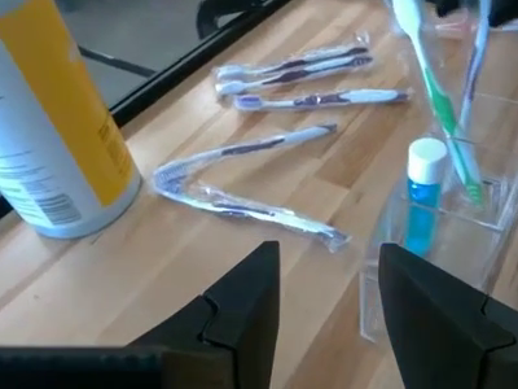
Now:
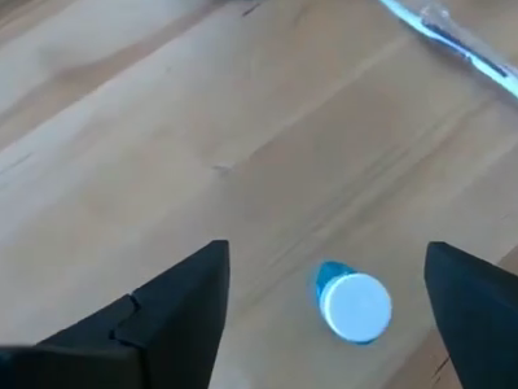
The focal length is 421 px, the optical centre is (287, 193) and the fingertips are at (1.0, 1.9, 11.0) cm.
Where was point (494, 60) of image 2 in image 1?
[268, 209]
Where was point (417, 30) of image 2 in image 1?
[211, 210]
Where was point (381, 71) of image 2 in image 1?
[192, 244]
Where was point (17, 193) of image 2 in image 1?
out of view
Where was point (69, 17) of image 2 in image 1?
out of view
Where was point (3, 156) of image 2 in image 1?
out of view
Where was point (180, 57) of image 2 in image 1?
[46, 286]
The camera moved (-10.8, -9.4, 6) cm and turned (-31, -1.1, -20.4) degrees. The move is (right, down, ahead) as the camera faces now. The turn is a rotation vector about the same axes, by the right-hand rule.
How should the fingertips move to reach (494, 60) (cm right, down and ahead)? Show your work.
In image 1: (268, 209)
Lens distortion: small
Without the rotation = (268, 209) rotated by (31, 1.1, 20.4) degrees = (314, -41)
Disparity in x = 314 - 494 = -180 px
Pixels from centre = 314 - 287 = 27 px
Depth = (focal length × move right - pixels from centre × move ahead) / disparity = (421 × (-10.8) - 27 × 6) / (-180) = (-4546.8 - 162) / (-180) = -4708.8 / (-180) = 26.2 cm
Right of the camera = (x - centre x) × depth / focal length = (494 - 287) × 26.2 / 421 = 12.9 cm
Down from the camera = (y - centre y) × depth / focal length = (60 - 193) × 26.2 / 421 = -8.3 cm
From the fingertips = (right, down, depth) - fingertips = (12.9, -8.3, 26.2) - (1.0, 1.9, 11.0) = (11.9, -10.2, 15.2) cm
Between the fingers? no
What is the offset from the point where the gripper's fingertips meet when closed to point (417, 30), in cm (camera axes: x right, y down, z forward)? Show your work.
In image 1: (211, 210)
Lens distortion: small
Without the rotation = (211, 210) rotated by (31, 1.1, 20.4) degrees = (252, -64)
Disparity in x = 252 - 417 = -165 px
Pixels from centre = 252 - 287 = -35 px
Depth = (focal length × move right - pixels from centre × move ahead) / disparity = (421 × (-10.8) - (-35) × 6) / (-165) = (-4546.8 - (-210)) / (-165) = -4336.8 / (-165) = 26.3 cm
Right of the camera = (x - centre x) × depth / focal length = (417 - 287) × 26.3 / 421 = 8.1 cm
Down from the camera = (y - centre y) × depth / focal length = (30 - 193) × 26.3 / 421 = -10.2 cm
From the fingertips = (right, down, depth) - fingertips = (8.1, -10.2, 26.3) - (1.0, 1.9, 11.0) = (7.1, -12.1, 15.3) cm
Between the fingers? no
